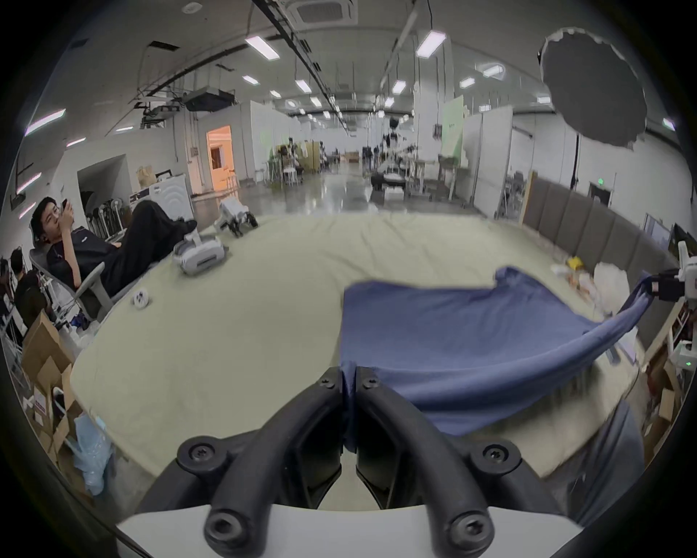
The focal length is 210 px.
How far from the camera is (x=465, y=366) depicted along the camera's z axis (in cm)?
31.4

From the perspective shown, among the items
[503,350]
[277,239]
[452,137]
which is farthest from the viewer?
[452,137]

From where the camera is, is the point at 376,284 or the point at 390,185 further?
the point at 390,185

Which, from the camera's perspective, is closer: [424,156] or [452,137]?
[452,137]

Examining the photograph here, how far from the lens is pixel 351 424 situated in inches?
3.31

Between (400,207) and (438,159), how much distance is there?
1403 mm

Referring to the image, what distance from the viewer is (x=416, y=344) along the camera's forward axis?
1.192 feet

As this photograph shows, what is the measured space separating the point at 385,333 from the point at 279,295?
27.0 cm

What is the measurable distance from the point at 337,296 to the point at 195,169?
7758 mm

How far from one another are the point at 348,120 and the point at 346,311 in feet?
23.941

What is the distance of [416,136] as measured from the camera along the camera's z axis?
4505 millimetres

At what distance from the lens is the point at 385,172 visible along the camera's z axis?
3.777 metres

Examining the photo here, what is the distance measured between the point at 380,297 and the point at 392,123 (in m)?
4.153

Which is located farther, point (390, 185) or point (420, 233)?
point (390, 185)

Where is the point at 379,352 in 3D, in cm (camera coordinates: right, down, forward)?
(5.5, 13.1, 35.3)

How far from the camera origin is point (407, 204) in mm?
3144

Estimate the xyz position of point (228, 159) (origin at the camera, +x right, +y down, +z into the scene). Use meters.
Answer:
(-4.046, -4.036, 5.375)

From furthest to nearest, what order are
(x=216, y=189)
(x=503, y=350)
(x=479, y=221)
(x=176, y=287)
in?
(x=216, y=189), (x=479, y=221), (x=176, y=287), (x=503, y=350)

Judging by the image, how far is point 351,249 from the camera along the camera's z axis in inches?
27.17

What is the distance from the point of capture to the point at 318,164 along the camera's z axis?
5841 mm

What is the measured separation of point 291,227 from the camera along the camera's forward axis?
89.3cm

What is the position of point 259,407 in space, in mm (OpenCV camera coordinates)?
(-140, 198, 261)

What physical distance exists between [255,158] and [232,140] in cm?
112.8
